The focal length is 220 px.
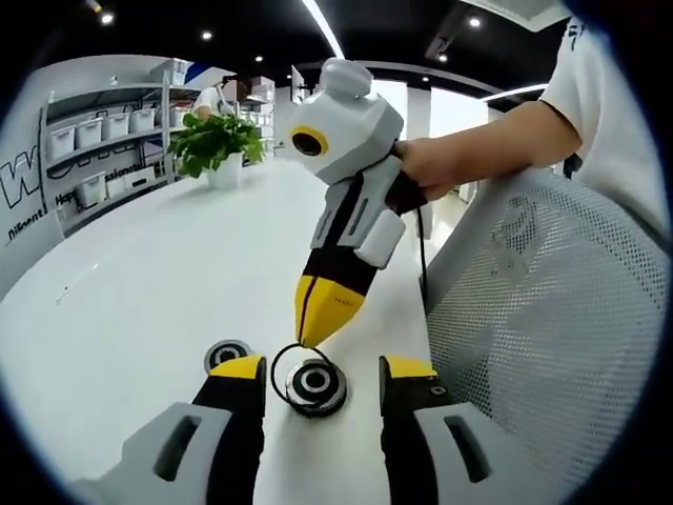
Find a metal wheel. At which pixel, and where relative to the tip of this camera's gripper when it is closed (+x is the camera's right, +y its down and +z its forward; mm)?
[318, 386], offset (-13, 27, 14)

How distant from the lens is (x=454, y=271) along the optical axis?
233 mm

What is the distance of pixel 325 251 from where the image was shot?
156 millimetres

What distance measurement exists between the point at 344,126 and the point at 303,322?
12.6 cm

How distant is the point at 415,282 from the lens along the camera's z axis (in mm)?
266

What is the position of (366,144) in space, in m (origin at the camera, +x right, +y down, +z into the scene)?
(0.021, -0.071, 0.126)

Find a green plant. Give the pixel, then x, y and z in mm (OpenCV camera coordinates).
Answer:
[216,142], at (-389, -384, 599)

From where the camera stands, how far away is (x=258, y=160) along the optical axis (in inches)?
27.50

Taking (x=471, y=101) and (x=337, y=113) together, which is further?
(x=471, y=101)

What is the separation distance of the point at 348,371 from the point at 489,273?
0.17m

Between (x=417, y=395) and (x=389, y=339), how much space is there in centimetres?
12.1

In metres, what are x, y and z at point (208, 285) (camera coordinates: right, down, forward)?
(-0.153, 0.035, 0.244)

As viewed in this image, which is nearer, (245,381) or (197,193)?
(245,381)

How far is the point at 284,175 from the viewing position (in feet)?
3.02

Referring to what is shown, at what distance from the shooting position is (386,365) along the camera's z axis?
9.9cm

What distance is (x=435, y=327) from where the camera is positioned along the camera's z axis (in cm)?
22.2

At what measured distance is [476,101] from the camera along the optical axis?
3.79 m

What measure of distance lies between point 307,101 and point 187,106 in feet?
11.37

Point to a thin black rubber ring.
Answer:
(281, 366)

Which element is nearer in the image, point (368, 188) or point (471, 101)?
point (368, 188)
